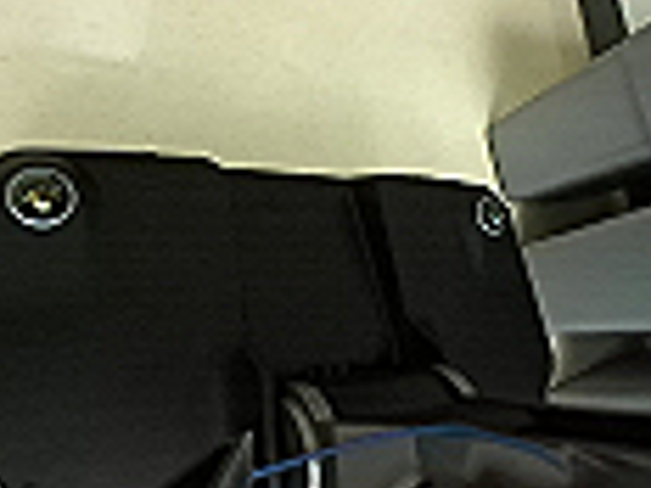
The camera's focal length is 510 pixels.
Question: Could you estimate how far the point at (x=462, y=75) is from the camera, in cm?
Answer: Approx. 119.6 cm.

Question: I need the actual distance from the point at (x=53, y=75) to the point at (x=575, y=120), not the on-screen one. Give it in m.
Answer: Approx. 0.921 m.

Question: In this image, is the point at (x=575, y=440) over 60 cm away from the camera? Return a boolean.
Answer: False

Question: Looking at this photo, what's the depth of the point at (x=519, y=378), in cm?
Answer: Approx. 63.2 cm.

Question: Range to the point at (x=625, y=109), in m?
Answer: Approx. 0.925 m.

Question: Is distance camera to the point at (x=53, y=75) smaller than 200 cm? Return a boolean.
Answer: True

